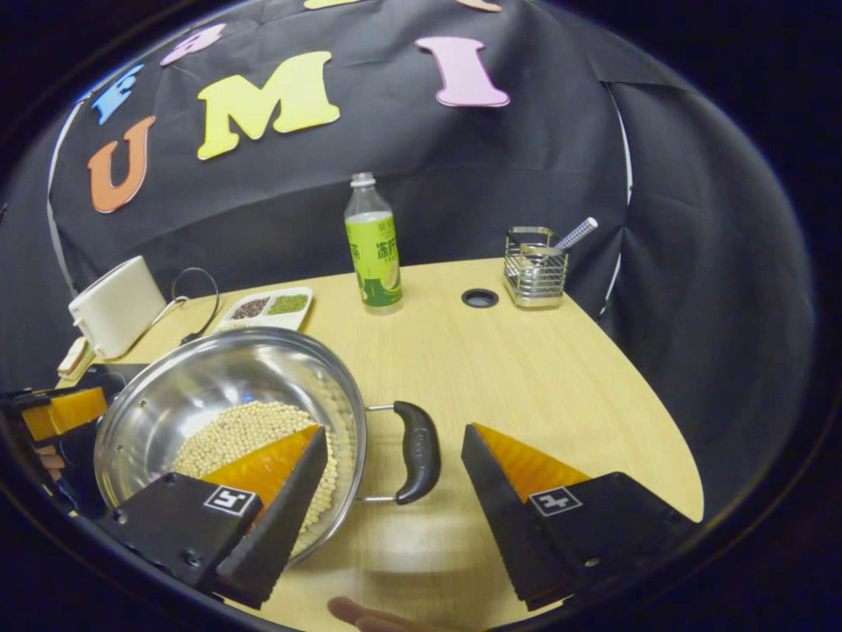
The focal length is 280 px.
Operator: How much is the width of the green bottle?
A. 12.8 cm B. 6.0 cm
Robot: B
